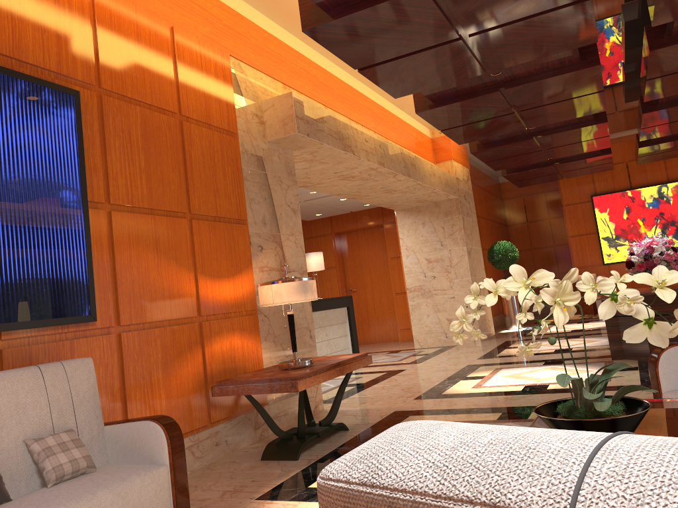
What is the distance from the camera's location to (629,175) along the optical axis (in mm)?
14221

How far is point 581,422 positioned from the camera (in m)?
1.66

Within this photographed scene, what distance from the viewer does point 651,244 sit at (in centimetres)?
681

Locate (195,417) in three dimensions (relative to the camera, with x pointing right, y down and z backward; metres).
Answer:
(-1.04, 1.35, -4.24)

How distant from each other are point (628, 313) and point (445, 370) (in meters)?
6.25

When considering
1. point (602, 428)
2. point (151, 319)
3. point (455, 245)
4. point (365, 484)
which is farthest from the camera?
point (455, 245)

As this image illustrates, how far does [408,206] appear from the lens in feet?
37.8

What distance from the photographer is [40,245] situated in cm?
328

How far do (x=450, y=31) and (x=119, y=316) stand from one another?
3.59 meters

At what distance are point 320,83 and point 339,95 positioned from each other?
535 mm

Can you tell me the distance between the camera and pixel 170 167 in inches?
175

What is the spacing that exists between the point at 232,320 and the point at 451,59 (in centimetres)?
328

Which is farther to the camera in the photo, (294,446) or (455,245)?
(455,245)

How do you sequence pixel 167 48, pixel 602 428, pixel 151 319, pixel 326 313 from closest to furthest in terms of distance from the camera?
pixel 602 428 < pixel 151 319 < pixel 167 48 < pixel 326 313

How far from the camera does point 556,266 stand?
55.4 ft

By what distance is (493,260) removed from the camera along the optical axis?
1292cm

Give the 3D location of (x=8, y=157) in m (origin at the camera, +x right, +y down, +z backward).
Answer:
(-1.80, -0.40, -3.20)

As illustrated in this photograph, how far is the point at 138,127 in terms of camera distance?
4212 millimetres

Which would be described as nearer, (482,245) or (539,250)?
(482,245)

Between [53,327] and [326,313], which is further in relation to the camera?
[326,313]

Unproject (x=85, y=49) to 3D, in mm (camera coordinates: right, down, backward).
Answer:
(-1677, -1197, -3885)

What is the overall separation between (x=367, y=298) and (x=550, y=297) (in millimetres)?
12216

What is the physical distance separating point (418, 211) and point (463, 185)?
1.11 m
